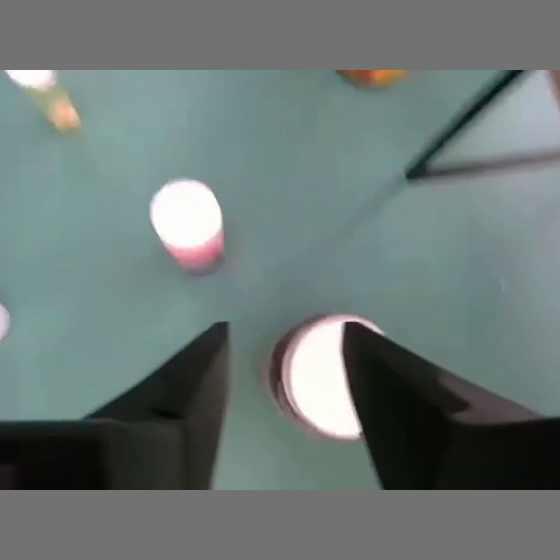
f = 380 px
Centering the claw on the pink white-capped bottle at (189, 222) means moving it 4.9 centimeters left and 1.1 centimeters up.
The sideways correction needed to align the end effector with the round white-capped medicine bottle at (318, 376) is 1.5 centimeters right.
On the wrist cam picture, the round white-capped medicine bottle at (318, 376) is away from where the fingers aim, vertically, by 3.9 centimeters down.
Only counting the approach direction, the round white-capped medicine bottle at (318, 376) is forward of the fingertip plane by 4.0 centimeters.
